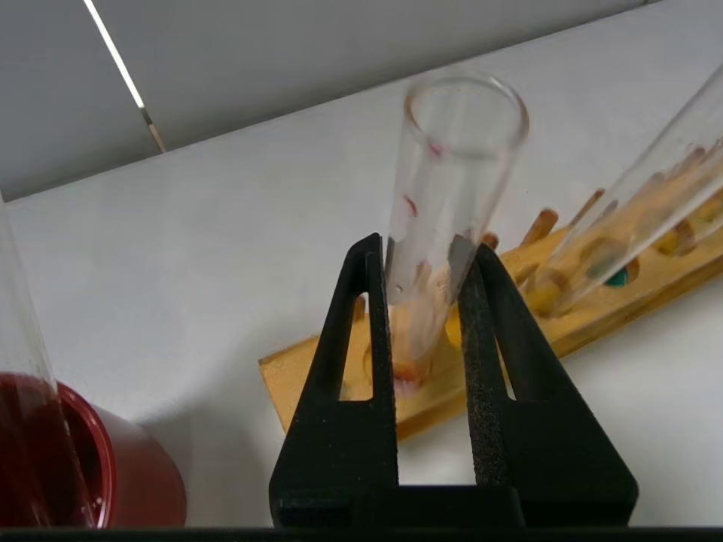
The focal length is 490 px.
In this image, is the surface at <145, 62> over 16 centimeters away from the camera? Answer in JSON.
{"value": true}
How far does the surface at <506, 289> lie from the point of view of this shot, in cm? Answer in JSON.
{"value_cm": 10.6}
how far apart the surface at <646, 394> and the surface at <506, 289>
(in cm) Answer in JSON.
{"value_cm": 19.3}
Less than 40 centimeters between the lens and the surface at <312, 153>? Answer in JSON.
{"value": true}
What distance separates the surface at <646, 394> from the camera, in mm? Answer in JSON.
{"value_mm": 247}
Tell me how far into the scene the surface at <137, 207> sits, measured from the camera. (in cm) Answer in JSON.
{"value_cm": 29.7}
